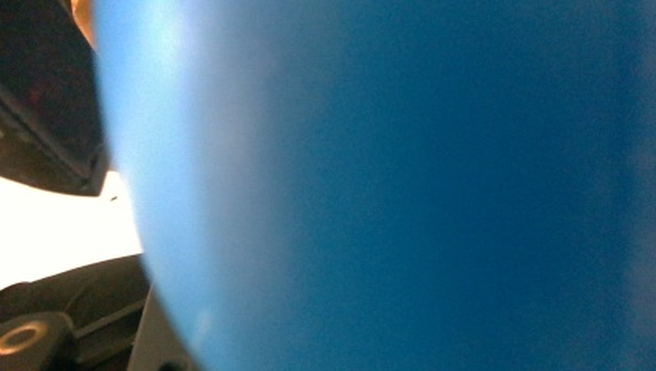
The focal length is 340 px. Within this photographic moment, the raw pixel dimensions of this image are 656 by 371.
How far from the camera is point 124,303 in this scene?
0.388m

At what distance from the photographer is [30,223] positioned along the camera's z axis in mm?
1253

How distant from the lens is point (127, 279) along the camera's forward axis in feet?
1.312

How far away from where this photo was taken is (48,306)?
368mm

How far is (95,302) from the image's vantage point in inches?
14.81

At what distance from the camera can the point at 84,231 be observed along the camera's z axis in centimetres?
121.2

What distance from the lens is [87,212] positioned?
4.180 feet

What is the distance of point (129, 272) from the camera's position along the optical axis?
1.326ft

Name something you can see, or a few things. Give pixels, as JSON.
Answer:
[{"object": "blue wall", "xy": [387, 186]}]
